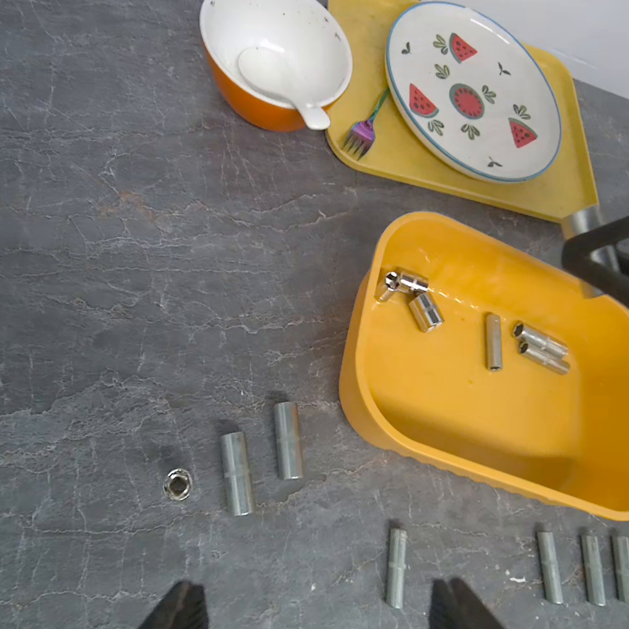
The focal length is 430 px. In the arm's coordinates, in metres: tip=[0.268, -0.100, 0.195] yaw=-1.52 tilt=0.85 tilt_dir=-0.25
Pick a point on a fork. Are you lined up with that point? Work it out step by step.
Fork: pixel (361, 134)
Where the gripper would land, going straight down: (218, 544)
Offset right in the picture ≈ 0.102 m
Offset up in the picture ≈ 0.315 m
Picture right, in the arm's axes = (cos(yaw), sin(yaw)) = (cos(-1.52), sin(-1.52)) = (0.051, -0.999)
Picture up, in the arm's axes = (-sin(yaw), cos(yaw)) = (0.999, 0.051)
Move = offset right * picture right + offset up * picture up = 0.102 * (0.051, -0.999) + 0.315 * (0.999, 0.051) = (0.320, -0.086) m
Target = tip + move = (0.268, -0.100) + (0.320, -0.086) = (0.588, -0.186) m
Distance to move = sqrt(0.320^2 + (-0.086)^2) = 0.331 m
Lined up (within 0.02 m)? 0.331 >= 0.02, so no
